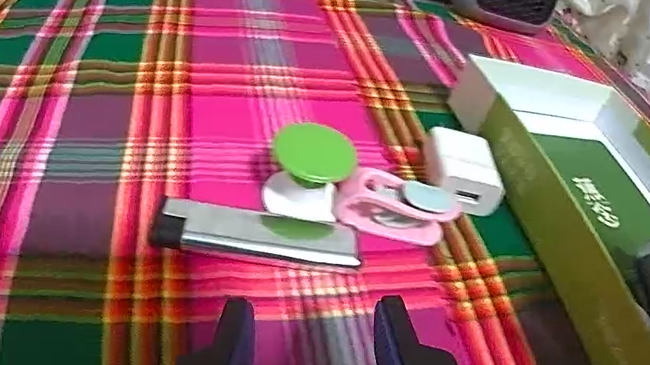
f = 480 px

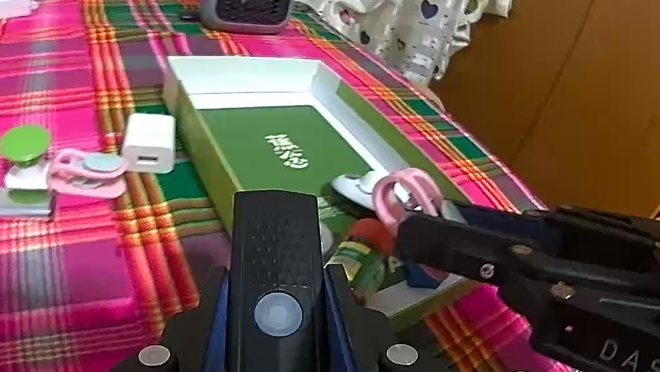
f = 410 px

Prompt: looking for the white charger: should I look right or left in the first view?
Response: right

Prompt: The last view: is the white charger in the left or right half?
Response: left

